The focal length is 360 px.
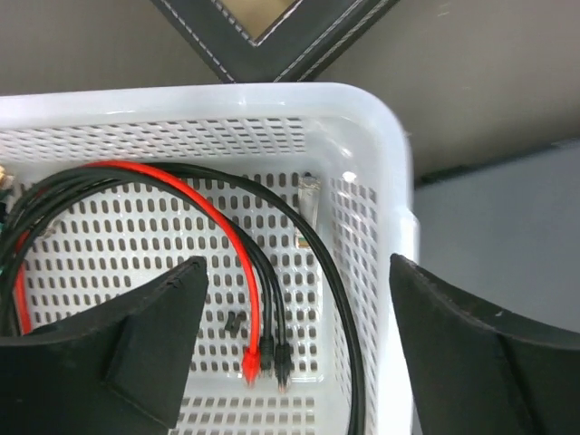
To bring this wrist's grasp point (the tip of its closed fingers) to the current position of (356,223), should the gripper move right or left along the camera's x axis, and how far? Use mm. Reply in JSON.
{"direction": "right", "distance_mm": 36}

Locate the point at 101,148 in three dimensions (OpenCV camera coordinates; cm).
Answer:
(-12.4, -4.5, 22.4)

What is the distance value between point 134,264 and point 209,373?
11.3 centimetres

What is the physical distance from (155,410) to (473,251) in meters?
0.211

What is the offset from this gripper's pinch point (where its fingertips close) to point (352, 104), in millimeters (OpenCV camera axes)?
(24, -69, 7)

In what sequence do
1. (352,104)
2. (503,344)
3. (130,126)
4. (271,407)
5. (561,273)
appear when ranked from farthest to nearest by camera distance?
1. (271,407)
2. (561,273)
3. (130,126)
4. (352,104)
5. (503,344)

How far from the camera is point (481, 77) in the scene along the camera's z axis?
25.1 centimetres

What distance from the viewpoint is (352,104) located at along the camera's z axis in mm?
156

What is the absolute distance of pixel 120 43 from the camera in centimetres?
26.1

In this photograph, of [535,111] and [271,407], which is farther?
[271,407]

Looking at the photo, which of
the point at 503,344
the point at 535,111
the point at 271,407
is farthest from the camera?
the point at 271,407

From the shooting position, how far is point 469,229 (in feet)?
0.754

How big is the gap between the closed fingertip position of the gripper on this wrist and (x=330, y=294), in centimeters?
14.5

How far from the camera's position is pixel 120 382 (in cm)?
7.6

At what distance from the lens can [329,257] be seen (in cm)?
24.5

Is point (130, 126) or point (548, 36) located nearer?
point (130, 126)

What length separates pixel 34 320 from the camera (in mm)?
302

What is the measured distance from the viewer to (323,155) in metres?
0.252

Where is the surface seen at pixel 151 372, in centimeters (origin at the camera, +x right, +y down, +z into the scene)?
(-3.7, 4.0, 9.2)

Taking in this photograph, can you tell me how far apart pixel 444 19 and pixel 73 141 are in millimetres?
256

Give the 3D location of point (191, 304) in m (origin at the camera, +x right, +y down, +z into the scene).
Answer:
(-0.036, 0.030, 0.124)

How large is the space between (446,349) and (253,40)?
0.167 metres

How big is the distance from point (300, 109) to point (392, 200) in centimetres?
6.0

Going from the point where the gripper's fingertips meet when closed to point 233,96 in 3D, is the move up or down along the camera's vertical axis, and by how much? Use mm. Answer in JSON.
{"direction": "up", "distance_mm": 74}

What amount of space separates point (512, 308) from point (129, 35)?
0.336m

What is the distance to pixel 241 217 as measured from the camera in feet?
0.918

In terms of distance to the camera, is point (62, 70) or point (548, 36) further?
point (62, 70)
